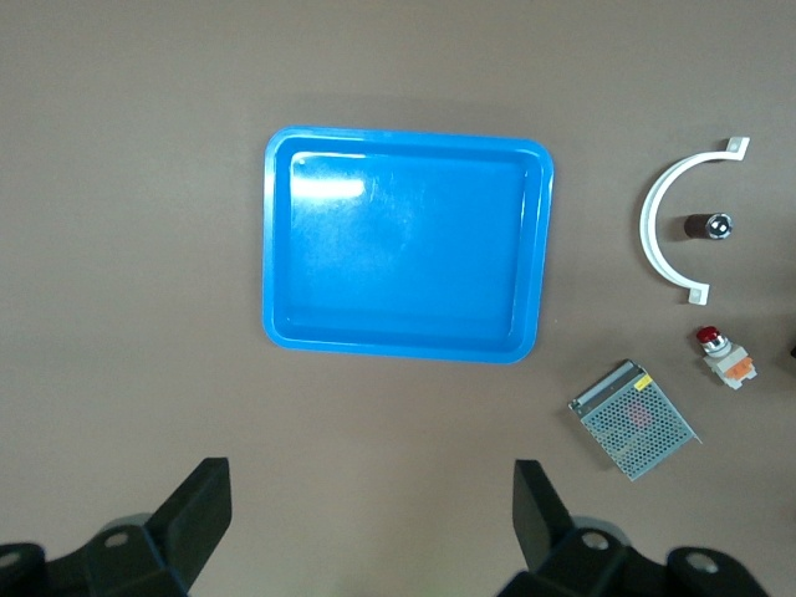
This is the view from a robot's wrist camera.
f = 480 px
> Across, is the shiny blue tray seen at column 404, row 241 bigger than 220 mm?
Yes.
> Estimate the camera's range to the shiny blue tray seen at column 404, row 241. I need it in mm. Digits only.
598
